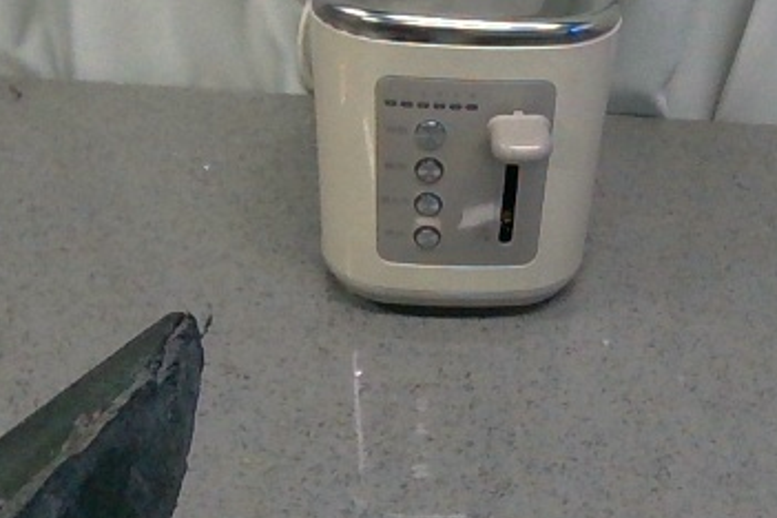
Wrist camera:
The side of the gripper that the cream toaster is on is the left.
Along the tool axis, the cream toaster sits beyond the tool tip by 29.8 cm.
